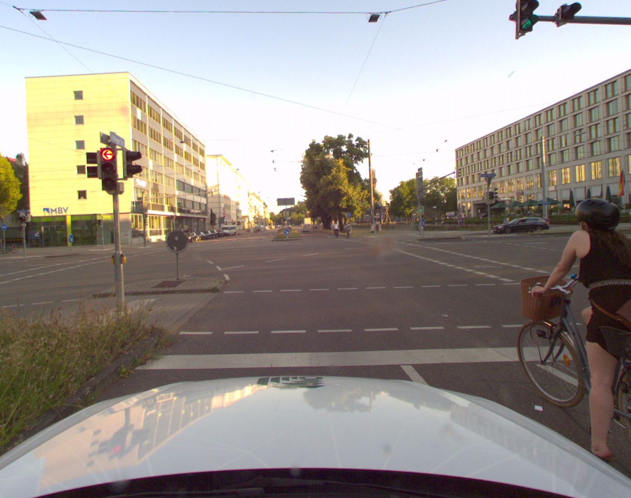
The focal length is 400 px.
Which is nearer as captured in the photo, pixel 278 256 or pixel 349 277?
pixel 349 277

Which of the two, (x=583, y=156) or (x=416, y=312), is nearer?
(x=416, y=312)

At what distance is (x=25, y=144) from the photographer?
49.9m

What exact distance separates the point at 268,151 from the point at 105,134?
14.1 metres

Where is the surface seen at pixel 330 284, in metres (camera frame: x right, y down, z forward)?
(0.34, 0.91, 10.82)

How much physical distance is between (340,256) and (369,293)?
968 centimetres

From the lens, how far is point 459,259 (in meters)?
16.2

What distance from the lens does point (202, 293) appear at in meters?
9.53

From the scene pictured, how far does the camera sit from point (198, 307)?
7.84 m

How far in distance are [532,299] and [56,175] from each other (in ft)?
198

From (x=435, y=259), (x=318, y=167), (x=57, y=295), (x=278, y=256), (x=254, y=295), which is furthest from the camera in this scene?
(x=318, y=167)

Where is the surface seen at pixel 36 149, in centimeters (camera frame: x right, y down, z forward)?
(-3727, -1298, 5013)

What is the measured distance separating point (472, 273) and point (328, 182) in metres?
48.8

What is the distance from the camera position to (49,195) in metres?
50.6

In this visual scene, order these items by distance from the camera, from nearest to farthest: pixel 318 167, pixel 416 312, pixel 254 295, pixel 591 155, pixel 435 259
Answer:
pixel 416 312
pixel 254 295
pixel 435 259
pixel 318 167
pixel 591 155

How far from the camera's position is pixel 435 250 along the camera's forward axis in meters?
20.1

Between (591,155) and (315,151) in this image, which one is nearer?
(315,151)

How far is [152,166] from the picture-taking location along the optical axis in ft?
195

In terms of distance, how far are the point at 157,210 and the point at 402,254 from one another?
169 feet

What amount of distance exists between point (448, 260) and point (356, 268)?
400cm

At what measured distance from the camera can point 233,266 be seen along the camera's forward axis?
16.0 metres

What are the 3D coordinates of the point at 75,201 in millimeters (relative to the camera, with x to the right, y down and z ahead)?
(-32029, -6129, 50839)

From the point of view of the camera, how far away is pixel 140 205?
147 ft
